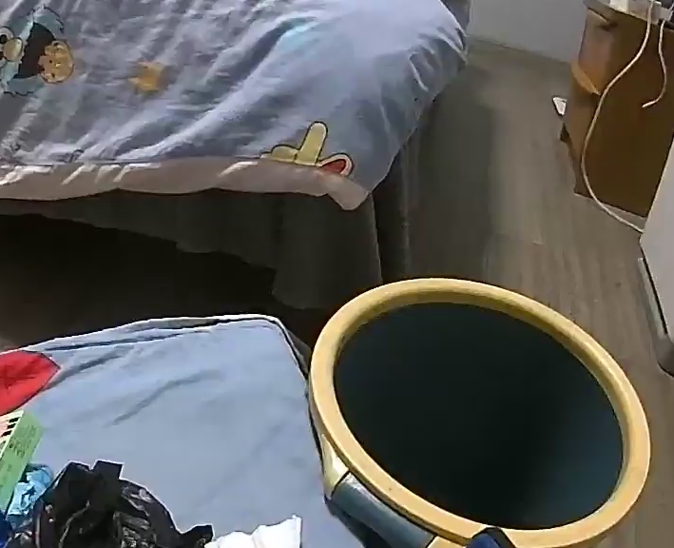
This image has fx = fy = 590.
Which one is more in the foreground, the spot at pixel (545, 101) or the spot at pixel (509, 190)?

the spot at pixel (509, 190)

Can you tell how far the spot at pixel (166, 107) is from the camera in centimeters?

56.8cm

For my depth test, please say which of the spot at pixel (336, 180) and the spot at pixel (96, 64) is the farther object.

the spot at pixel (96, 64)

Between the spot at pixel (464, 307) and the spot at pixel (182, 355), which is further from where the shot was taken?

the spot at pixel (464, 307)

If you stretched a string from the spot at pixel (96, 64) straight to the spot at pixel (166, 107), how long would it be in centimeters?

13.0cm

